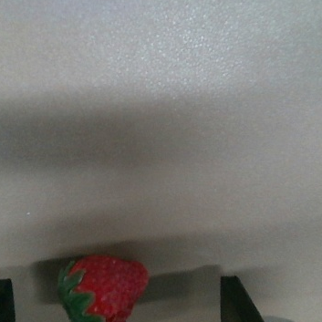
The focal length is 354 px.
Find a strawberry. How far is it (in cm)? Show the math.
Position in the image: (102, 293)
Endpoints: (61, 269), (131, 311)
Apparent size = √((131 - 61)² + (311 - 269)²) = 82 px
True size ≈ 3.3 cm
Distance from the camera = focal length × true size / apparent size = 354 × 3.3 / 82 = 14.2 cm
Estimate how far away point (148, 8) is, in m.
0.13
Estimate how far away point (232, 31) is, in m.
0.13
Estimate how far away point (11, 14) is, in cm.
13.3
